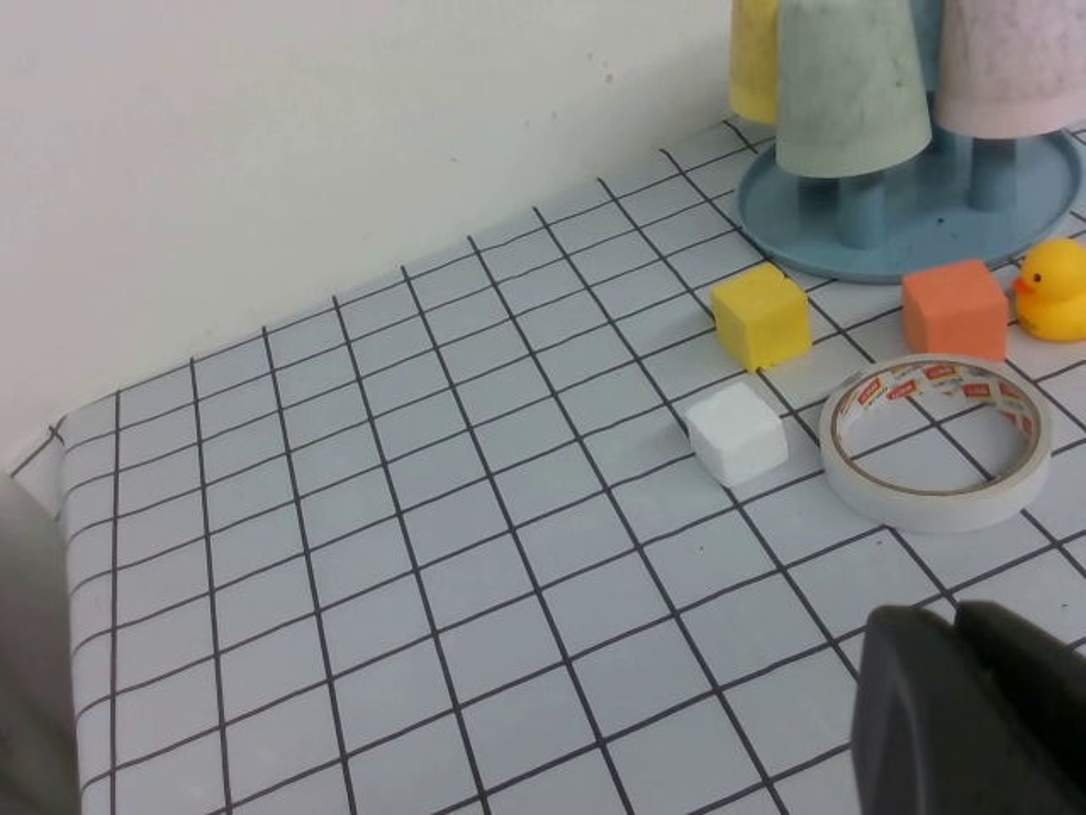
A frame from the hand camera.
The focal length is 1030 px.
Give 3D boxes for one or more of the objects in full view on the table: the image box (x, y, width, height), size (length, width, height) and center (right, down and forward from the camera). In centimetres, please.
1. white tape roll: [820, 355, 232, 178]; [9.0, 8.8, 1.8]; [16.5, 1.5, 44.0] cm
2. white cube: [686, 382, 103, 105]; [3.6, 3.2, 2.8]; [8.6, 1.6, 46.2] cm

